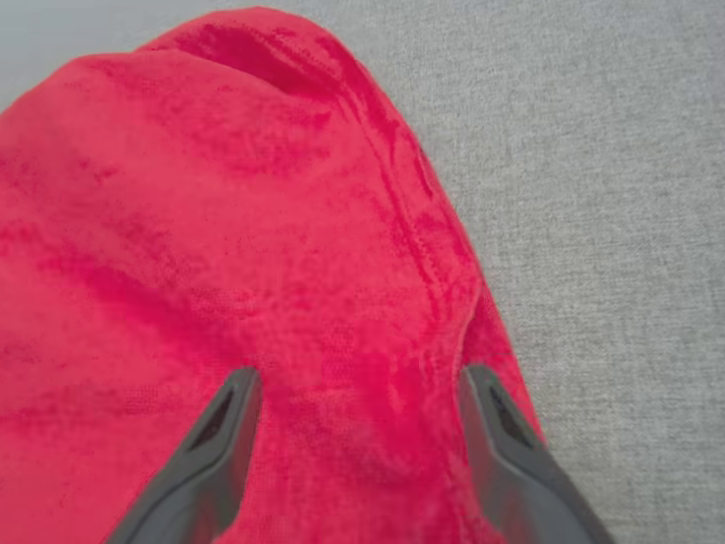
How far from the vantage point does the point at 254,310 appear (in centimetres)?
15.0

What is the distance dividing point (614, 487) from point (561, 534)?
0.192 feet

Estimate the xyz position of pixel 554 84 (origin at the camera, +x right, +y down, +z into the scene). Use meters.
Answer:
(0.068, -0.066, 0.183)

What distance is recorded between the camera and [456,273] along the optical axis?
0.471 feet

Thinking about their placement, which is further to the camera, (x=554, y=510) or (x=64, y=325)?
(x=64, y=325)

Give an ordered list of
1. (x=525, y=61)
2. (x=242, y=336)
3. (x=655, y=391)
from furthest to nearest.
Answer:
(x=525, y=61)
(x=242, y=336)
(x=655, y=391)

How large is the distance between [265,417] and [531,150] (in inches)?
4.69

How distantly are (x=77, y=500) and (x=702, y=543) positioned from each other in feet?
0.55

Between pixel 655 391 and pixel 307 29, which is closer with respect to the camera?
pixel 655 391

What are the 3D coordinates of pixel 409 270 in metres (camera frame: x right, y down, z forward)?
(0.014, 0.000, 0.148)

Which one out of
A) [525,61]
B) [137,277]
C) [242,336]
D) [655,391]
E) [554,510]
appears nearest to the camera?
[554,510]

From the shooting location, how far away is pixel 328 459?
0.435 ft

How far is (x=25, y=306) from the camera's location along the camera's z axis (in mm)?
177

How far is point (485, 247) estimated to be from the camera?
15.4cm

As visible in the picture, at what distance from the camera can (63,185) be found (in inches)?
7.41

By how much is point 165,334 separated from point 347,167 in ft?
0.27

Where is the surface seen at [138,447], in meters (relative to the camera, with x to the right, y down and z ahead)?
(-0.069, 0.055, 0.151)

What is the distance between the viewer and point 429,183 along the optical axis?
0.16 meters

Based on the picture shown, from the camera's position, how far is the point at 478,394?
0.10m

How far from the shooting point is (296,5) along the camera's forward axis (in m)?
0.27

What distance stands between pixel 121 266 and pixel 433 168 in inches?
4.48

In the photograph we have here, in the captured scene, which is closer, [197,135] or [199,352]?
[199,352]

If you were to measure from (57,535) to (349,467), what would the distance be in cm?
9.6
